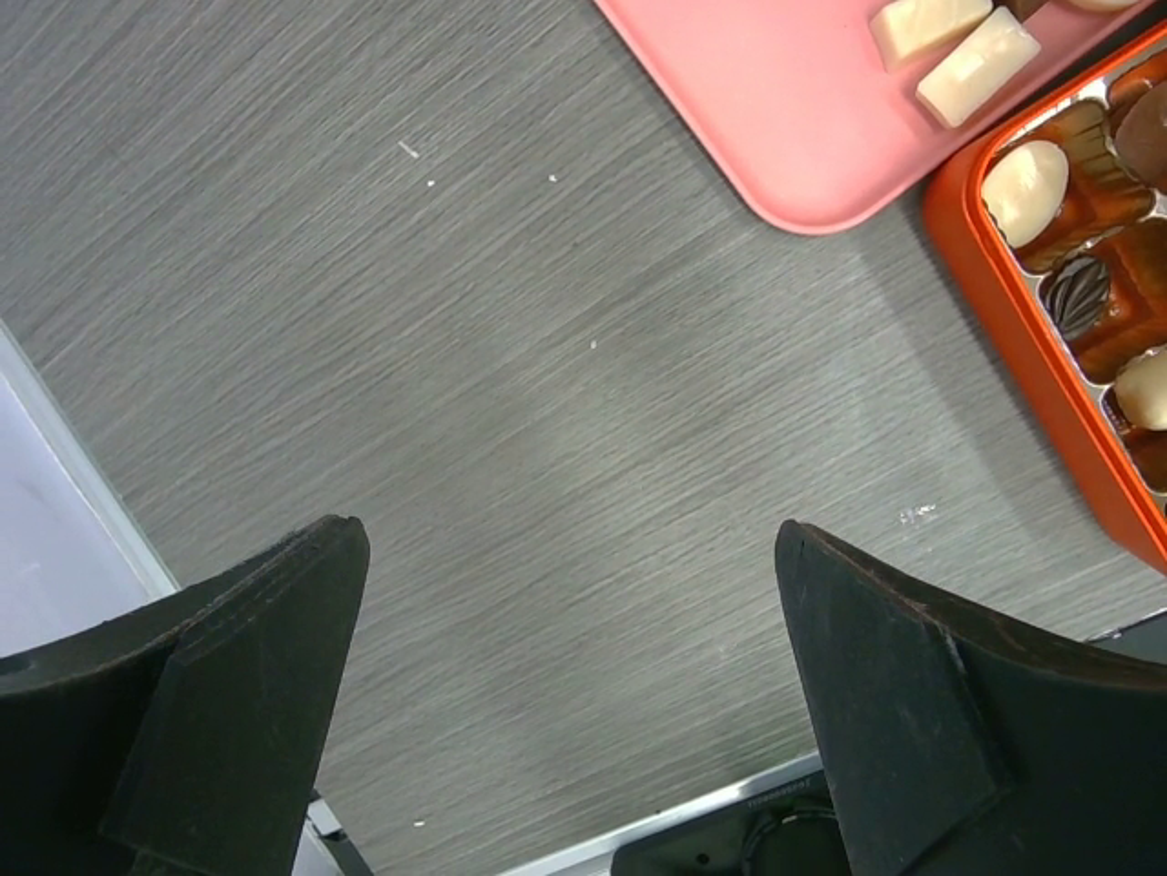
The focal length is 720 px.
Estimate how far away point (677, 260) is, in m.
0.302
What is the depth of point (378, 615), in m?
0.369
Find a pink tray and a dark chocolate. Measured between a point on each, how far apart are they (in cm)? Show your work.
Pink tray: at (779, 83), depth ≈ 27.7 cm
Dark chocolate: at (1076, 292), depth ≈ 25.8 cm
Gap in the image plane ≈ 13.4 cm
Depth gap = 27.7 - 25.8 = 1.9 cm
Total distance = √(gap in the image plane² + depth gap²) = √(13.4² + 1.9²) = 13.5 cm
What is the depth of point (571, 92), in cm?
29.7
